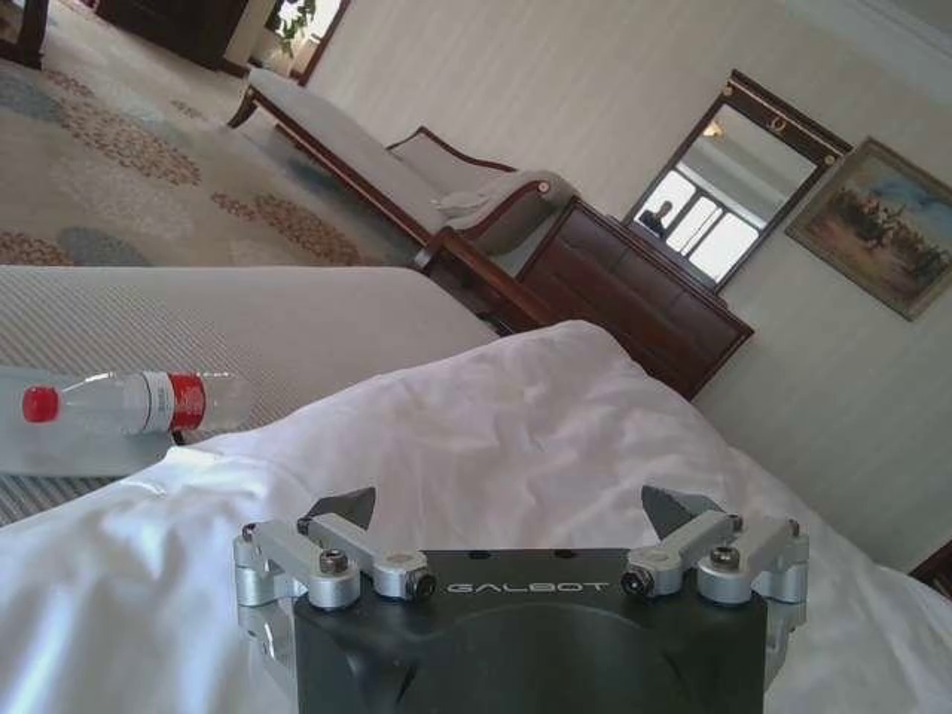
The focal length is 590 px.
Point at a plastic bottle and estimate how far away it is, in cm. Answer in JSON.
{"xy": [110, 402], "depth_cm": 55.8}
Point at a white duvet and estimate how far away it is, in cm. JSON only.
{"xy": [521, 442], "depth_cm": 69.4}
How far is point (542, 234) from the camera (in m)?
3.390
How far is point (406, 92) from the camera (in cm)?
373.9
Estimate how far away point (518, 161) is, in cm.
358.2
